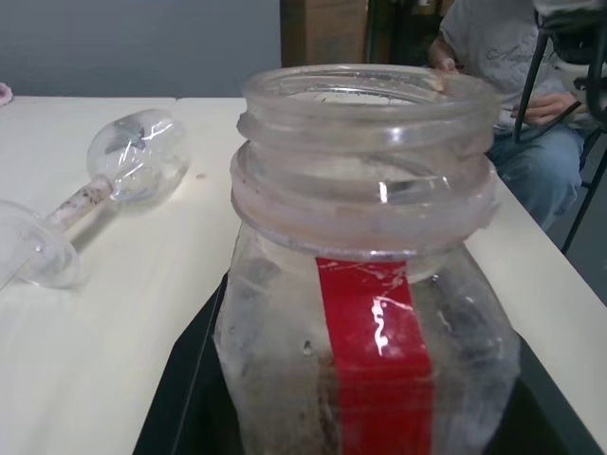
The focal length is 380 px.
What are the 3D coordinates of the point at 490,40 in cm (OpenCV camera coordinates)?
(52.2, -52.8, 103.3)

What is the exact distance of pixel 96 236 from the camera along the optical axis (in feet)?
0.96

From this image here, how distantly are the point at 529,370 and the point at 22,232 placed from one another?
27.4 cm

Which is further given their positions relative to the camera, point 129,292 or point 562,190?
point 562,190

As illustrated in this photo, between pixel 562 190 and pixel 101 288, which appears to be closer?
pixel 101 288

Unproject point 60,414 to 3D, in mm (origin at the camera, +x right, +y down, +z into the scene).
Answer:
(-119, 91, 181)

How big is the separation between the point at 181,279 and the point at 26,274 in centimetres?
10.3

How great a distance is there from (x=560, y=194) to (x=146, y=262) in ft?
3.30

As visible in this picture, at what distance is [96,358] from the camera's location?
0.677 feet

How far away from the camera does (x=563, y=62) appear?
23.6 cm

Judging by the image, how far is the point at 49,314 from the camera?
23.1 cm

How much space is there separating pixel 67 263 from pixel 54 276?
15 millimetres

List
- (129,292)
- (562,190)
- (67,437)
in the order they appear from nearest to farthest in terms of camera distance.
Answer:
(67,437) → (129,292) → (562,190)

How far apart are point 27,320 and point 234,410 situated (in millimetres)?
224

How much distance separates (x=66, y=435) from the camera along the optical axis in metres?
0.17

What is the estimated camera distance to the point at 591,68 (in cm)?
22.9

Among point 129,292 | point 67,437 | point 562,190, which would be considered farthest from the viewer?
point 562,190

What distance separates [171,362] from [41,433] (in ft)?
0.54

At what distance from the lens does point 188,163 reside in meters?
0.38

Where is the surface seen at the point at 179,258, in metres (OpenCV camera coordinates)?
(-0.091, 0.021, 0.274)

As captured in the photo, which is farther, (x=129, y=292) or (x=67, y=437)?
(x=129, y=292)

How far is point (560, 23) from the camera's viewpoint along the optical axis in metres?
0.22

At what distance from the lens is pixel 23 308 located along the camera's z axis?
0.23m
